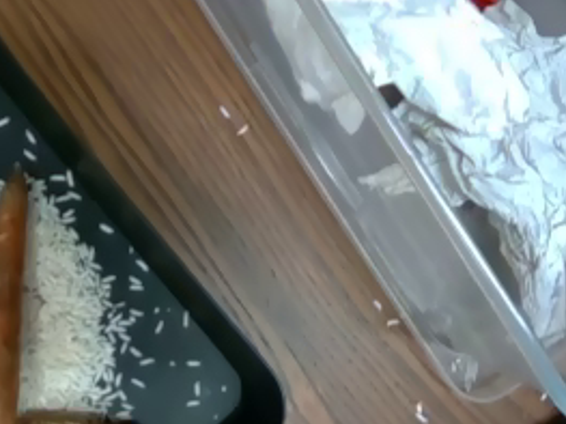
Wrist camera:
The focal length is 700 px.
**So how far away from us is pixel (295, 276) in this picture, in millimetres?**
Pixel (295, 276) sits about 340 millimetres away.

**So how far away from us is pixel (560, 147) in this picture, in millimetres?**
Pixel (560, 147) sits about 334 millimetres away.

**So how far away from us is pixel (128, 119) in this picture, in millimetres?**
Pixel (128, 119) sits about 321 millimetres away.

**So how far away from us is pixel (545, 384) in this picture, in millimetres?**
Pixel (545, 384) sits about 253 millimetres away.

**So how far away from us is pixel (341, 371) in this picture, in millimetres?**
Pixel (341, 371) sits about 344 millimetres away.

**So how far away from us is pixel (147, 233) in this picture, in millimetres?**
Pixel (147, 233) sits about 314 millimetres away.

